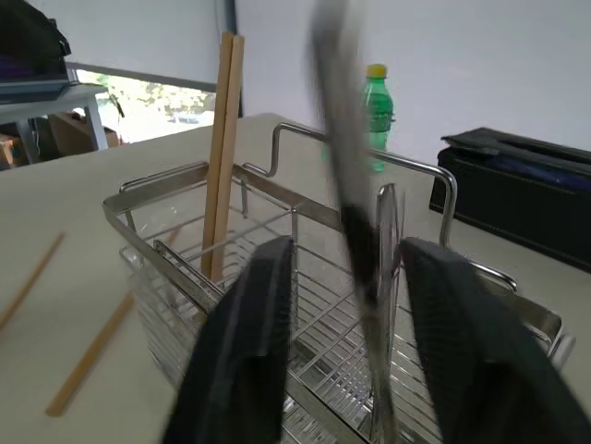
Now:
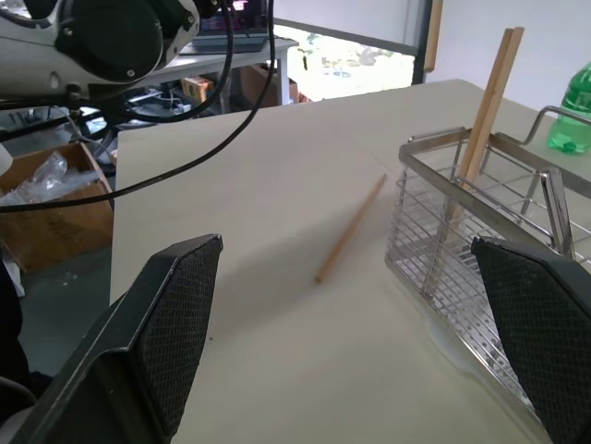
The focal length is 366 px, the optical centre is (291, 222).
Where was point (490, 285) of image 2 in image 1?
on the gripper
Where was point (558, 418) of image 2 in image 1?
on the gripper
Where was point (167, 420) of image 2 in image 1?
on the gripper
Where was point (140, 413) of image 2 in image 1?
on the gripper
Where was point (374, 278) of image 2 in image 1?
[152, 378]
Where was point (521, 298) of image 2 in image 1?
on the gripper
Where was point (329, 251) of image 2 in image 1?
[90, 351]
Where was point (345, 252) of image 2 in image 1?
[115, 348]
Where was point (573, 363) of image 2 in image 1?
on the gripper
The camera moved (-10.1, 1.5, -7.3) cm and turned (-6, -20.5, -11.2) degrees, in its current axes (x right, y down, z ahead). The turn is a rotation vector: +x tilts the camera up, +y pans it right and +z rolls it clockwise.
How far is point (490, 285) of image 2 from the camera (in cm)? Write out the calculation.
In image 1: it moves with the camera, so can't triangulate
Depth: about 9.3 cm
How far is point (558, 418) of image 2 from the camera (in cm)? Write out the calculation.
In image 1: it moves with the camera, so can't triangulate
Depth: about 6.8 cm
